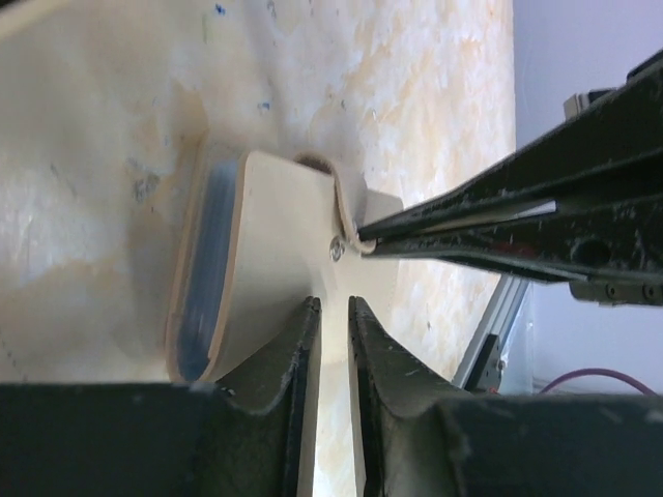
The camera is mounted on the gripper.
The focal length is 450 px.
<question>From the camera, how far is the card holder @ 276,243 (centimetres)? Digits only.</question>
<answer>13.3</answer>
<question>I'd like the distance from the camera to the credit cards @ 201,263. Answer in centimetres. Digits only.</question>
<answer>14.5</answer>
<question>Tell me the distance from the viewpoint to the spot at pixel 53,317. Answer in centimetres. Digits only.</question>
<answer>10.9</answer>
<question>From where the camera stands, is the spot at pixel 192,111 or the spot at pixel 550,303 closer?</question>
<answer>spot at pixel 192,111</answer>
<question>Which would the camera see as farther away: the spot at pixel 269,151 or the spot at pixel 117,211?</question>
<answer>spot at pixel 269,151</answer>
